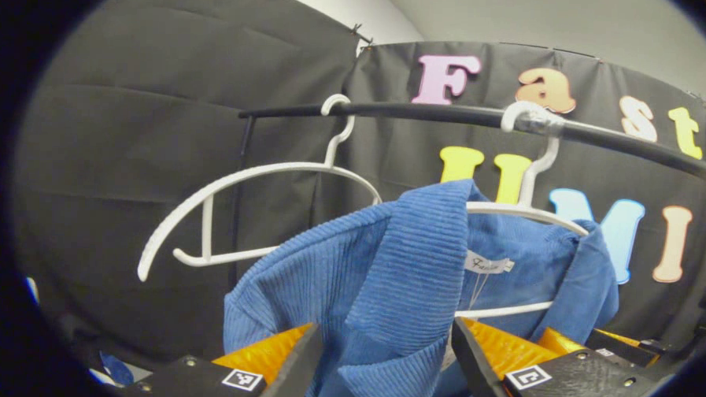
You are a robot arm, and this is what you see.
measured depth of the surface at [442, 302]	5.1 inches
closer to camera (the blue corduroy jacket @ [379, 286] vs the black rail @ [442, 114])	The blue corduroy jacket
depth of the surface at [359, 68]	46.4 inches
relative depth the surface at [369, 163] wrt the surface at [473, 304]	34.2 inches
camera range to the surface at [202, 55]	26.5 inches
